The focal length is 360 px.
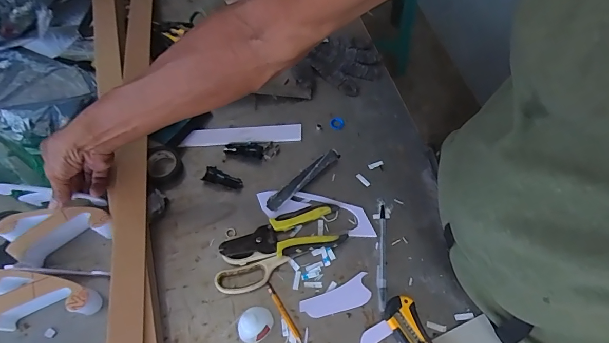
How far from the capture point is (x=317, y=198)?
554 millimetres

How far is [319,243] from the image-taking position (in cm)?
50.6

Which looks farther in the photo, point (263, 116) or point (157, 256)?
point (263, 116)

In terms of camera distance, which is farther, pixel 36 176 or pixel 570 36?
pixel 36 176

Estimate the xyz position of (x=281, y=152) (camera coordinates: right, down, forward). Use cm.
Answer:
(-3.8, -3.1, 59.7)

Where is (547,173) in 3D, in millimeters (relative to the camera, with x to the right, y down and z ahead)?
(197, 2, 292)

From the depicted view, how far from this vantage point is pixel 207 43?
363 millimetres

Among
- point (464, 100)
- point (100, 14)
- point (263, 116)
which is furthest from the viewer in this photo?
point (464, 100)

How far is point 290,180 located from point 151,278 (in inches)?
9.44

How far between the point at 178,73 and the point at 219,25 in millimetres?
66

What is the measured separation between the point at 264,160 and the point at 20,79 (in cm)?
44.7

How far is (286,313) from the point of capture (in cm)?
47.4

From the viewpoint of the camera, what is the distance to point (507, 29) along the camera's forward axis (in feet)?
4.823

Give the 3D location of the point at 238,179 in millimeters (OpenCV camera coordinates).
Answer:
(-103, 12, 565)

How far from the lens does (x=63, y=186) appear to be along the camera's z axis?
46.3 cm

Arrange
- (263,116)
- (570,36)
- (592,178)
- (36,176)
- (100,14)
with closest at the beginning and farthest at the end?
(570,36) → (592,178) → (36,176) → (263,116) → (100,14)

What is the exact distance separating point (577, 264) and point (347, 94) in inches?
17.97

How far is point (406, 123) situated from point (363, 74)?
130 mm

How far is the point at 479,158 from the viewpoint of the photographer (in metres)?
0.376

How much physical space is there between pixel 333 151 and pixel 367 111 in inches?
4.63

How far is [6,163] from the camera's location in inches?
18.71

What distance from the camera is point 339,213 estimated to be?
543 mm

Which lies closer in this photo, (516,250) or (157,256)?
(516,250)
